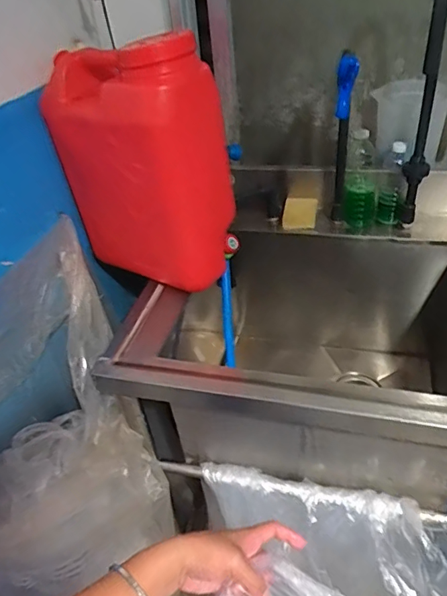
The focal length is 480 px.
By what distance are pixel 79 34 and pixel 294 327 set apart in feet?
2.928

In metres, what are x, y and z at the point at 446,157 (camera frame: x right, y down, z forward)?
(0.535, -0.337, 1.147)

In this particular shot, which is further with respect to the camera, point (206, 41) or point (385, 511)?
point (206, 41)

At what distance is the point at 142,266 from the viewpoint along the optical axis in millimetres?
967

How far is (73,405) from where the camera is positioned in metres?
1.083

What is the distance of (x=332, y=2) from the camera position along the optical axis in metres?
1.055

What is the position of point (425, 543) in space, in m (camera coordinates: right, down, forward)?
(0.349, 0.424, 0.826)

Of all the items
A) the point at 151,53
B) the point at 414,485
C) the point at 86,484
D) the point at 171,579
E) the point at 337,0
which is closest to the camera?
the point at 171,579

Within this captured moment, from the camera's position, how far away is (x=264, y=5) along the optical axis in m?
1.103

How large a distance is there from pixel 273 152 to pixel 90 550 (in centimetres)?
98.6

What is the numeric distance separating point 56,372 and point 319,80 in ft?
3.001

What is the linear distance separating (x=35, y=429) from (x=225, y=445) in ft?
1.262

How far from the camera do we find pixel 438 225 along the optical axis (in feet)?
3.455

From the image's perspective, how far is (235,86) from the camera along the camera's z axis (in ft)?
3.970

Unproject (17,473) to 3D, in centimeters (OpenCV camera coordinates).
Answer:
(-38.1, 32.4, 88.3)

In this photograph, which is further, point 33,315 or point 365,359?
point 365,359

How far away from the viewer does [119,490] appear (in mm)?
838

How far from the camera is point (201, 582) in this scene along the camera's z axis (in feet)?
1.579

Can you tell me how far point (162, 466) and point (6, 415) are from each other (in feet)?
1.069

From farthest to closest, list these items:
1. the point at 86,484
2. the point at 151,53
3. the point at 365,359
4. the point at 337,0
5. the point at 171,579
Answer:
1. the point at 365,359
2. the point at 337,0
3. the point at 86,484
4. the point at 151,53
5. the point at 171,579

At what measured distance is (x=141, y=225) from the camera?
875mm

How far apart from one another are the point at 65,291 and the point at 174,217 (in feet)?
1.067

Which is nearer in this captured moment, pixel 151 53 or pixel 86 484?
pixel 151 53
